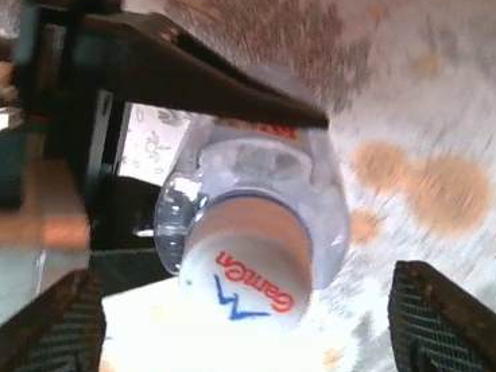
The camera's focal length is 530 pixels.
bigger irl: the labelled bottle or the white cap located at (x=245, y=263)? Answer in JSON.
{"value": "labelled bottle"}
where is the white cap located at (x=245, y=263) relative to the labelled bottle located at (x=252, y=213) in camera left/right, up/down, forward/back terms? Answer in millimeters. Use signs: + is right and up and forward. Answer in JSON.
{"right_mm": -2, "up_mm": -10, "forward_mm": -6}
